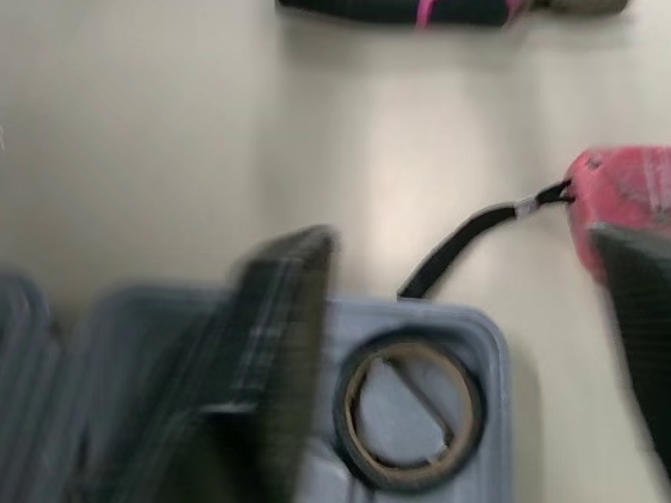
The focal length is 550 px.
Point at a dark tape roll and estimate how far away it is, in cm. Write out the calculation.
Location: (398, 346)
Endpoints: (353, 351), (454, 473)
Size in the image = √((454 - 353)² + (473 - 351)²) = 158 px
Actual size ≈ 4.2 cm
Distance = focal length · actual size / size in the image = 550 · 4.2 / 158 = 14.6 cm
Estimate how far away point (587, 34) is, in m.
0.230
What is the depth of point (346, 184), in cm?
18.8
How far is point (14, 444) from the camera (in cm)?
12.9
